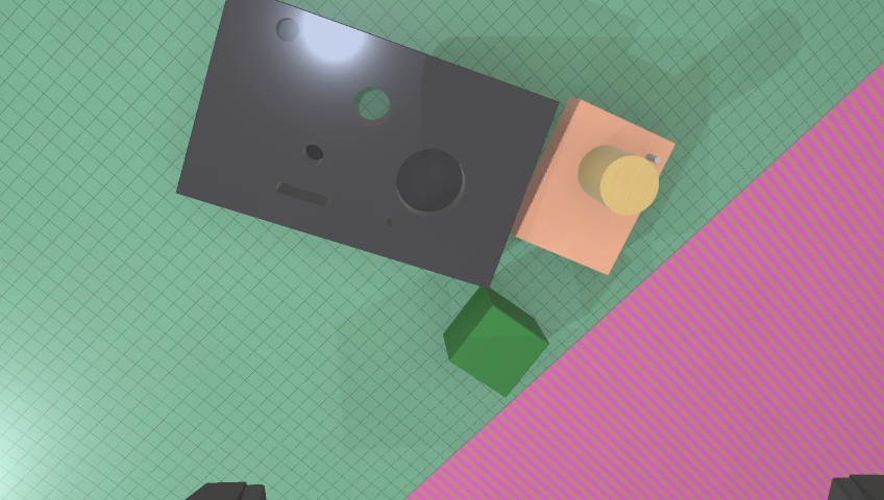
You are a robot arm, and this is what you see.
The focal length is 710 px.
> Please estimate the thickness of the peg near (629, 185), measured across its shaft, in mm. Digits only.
33
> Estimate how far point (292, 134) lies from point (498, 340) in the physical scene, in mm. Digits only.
173
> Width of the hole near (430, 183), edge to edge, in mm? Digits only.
40
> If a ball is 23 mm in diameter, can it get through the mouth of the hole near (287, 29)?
no
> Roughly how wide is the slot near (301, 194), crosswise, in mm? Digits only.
6
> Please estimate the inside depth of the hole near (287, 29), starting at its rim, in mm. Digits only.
11
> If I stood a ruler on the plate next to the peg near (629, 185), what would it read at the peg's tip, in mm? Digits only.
45
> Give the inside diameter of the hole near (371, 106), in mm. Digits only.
21
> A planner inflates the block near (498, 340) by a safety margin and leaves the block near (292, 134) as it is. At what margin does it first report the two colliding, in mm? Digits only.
9
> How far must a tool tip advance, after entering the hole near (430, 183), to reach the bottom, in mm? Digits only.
14
